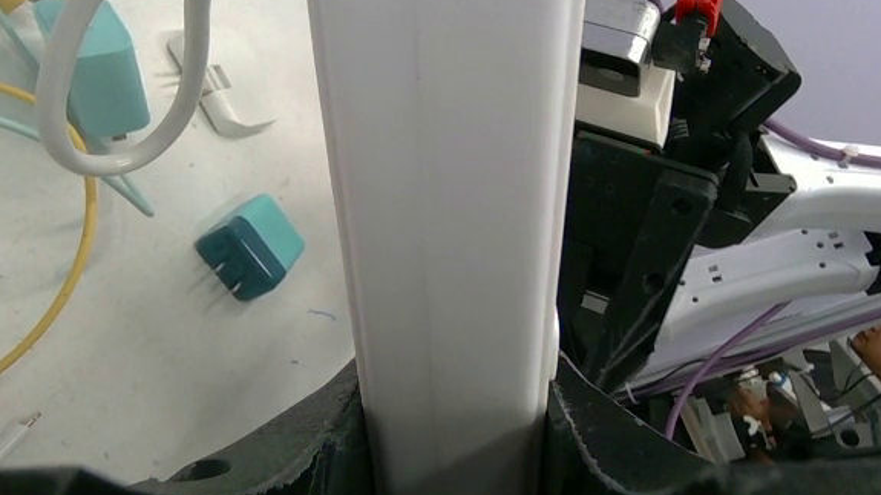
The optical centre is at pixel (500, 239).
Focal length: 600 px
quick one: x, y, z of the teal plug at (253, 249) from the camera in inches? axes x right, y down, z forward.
-4.9, 0.2, 11.9
